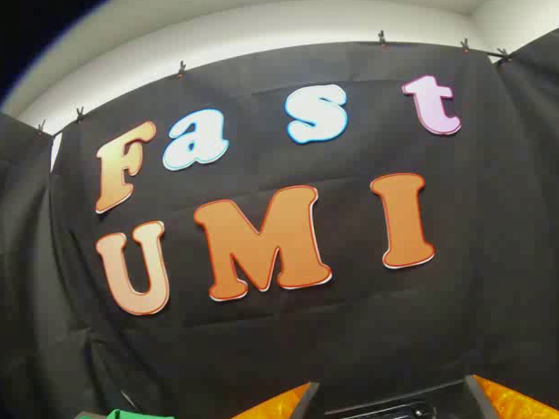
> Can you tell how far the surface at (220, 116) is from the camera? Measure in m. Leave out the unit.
1.042
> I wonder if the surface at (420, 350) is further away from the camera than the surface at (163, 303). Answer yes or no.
No
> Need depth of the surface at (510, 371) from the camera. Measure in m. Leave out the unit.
0.632
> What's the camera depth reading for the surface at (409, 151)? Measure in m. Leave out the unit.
0.900
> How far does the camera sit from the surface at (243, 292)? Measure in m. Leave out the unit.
0.865
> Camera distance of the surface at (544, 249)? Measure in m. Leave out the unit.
0.700
